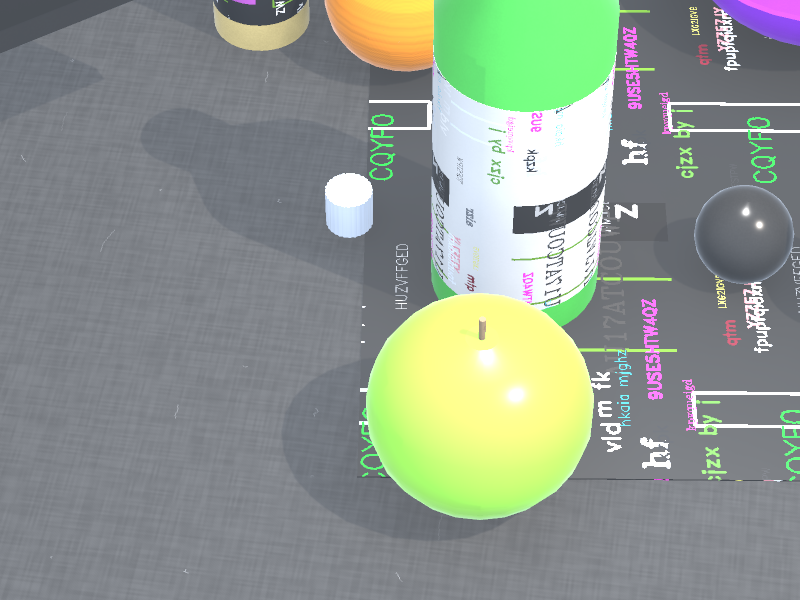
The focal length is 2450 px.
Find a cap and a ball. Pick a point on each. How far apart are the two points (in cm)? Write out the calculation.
Cap: at (349, 205), depth: about 99.9 cm
Ball: at (744, 234), depth: about 96.6 cm
Offset in the image plane: about 15.7 cm
Depth offset = 99.9 - 96.6 = 3.3 cm
Distance = sqrt(offset in the image plane^2 + depth offset^2) = sqrt(15.7^2 + 3.3^2) = 16.0 cm
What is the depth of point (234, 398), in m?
0.957
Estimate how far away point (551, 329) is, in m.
0.888
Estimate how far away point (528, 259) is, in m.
0.942
